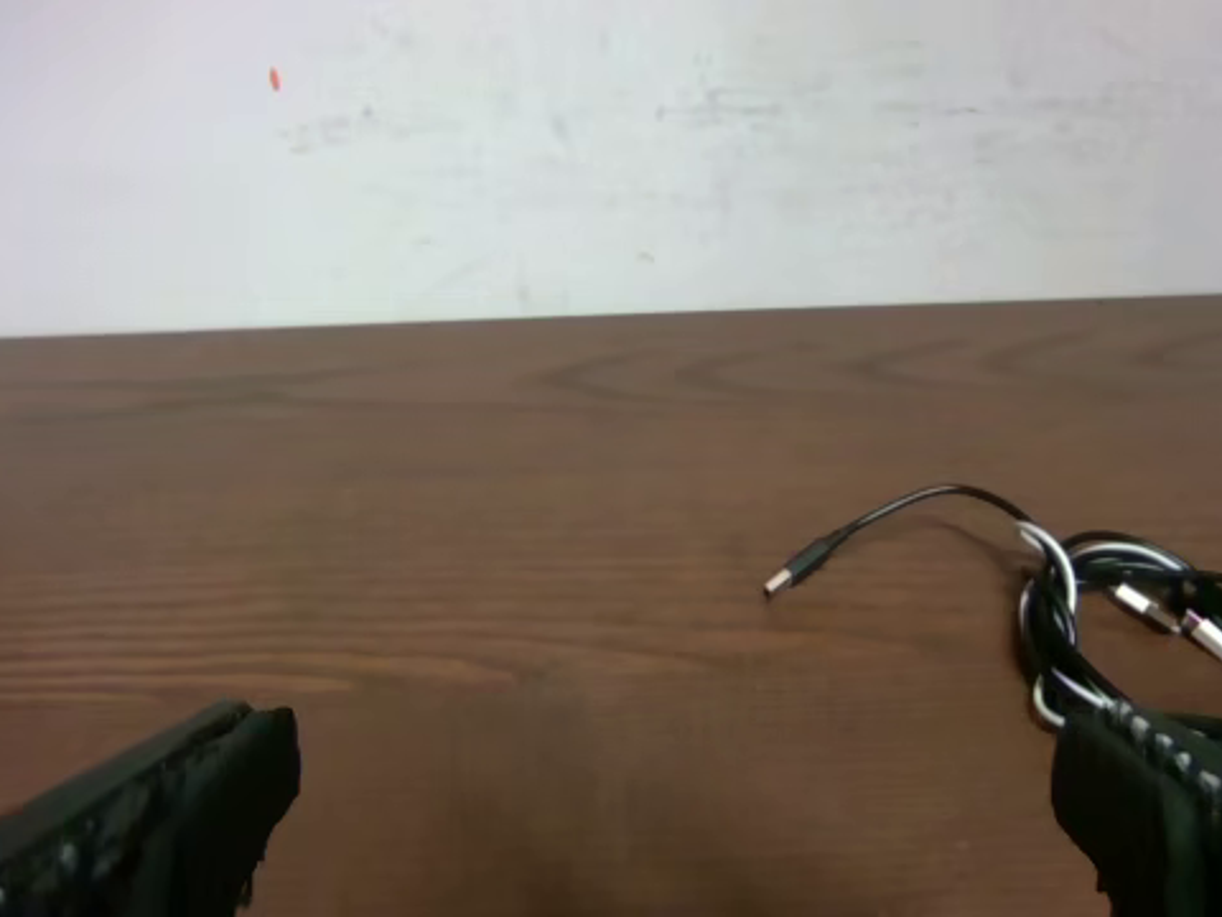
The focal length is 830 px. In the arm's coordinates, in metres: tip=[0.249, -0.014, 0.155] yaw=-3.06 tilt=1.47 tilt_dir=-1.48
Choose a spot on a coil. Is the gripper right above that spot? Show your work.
Coil: pixel (1057, 612)
Spot straight below the gripper: below the image
Error right in the image: about 0.146 m
Error up in the image: about 0.178 m
Image right, in the arm's axes = (cos(yaw), sin(yaw)) = (cos(-3.06), sin(-3.06)) = (-0.997, -0.082)
Image up, in the arm's axes = (-sin(yaw), cos(yaw)) = (0.082, -0.997)
Move = error right * image right + error up * image up = 0.146 * (-0.997, -0.082) + 0.178 * (0.082, -0.997) = (-0.131, -0.189) m
New position = tip + move = (0.249, -0.014) + (-0.131, -0.189) = (0.118, -0.203) m
Length of the move = sqrt((-0.131)^2 + (-0.189)^2) = 0.230 m
Lined up (within 0.02 m)? 0.230 >= 0.02, so no
